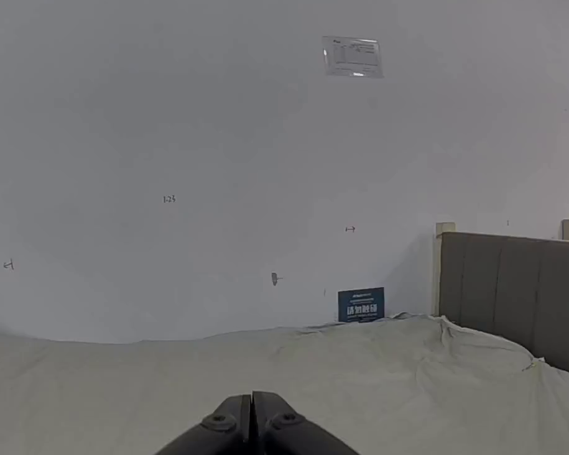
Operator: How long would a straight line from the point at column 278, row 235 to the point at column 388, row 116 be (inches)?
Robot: Estimated: 23.6in.
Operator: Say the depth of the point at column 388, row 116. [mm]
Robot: That's 1237mm.
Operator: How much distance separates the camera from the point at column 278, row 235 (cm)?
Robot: It's about 118.3cm away.
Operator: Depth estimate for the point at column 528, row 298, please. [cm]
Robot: Looks like 72.9cm.
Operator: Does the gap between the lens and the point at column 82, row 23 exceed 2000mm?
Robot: no
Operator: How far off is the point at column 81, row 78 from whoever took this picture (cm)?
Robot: 105.6cm, roughly.
